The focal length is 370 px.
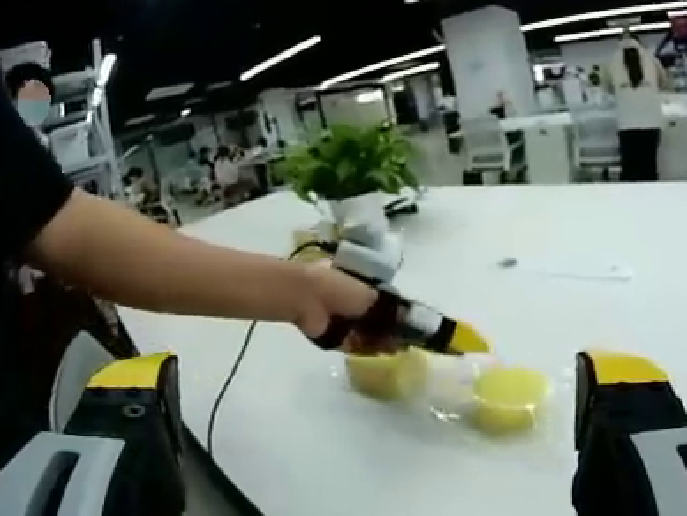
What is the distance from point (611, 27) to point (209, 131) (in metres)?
6.925

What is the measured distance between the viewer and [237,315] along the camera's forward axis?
12.91 inches

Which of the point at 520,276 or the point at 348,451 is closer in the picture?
the point at 348,451

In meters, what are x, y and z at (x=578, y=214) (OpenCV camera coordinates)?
(0.577, -0.088, 0.789)

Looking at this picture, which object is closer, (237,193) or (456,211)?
(456,211)

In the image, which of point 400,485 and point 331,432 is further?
point 331,432

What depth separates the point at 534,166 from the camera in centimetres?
294.7

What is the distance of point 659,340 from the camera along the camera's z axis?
34.0 cm

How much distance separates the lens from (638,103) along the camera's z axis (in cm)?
186.3

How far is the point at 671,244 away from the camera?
1.669 ft

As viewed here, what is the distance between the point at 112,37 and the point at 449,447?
4.609 metres

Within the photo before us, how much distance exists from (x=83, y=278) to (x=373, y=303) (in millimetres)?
276

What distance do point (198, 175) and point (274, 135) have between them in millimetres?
1339

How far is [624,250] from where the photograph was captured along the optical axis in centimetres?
56.5

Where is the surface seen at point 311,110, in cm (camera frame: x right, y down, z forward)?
(-51.2, -222.7, 537.4)

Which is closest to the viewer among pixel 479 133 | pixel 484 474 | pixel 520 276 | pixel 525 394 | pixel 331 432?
pixel 484 474

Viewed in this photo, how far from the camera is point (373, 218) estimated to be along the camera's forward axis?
974 mm

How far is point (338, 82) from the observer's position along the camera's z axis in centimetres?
528.9

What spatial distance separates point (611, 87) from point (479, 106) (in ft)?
10.829

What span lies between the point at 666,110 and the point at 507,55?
3.373 meters

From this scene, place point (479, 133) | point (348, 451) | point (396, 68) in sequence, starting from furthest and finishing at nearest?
point (396, 68)
point (479, 133)
point (348, 451)

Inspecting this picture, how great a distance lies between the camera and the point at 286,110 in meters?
5.346

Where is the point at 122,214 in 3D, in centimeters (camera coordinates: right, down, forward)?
(-20.7, -3.2, 30.4)
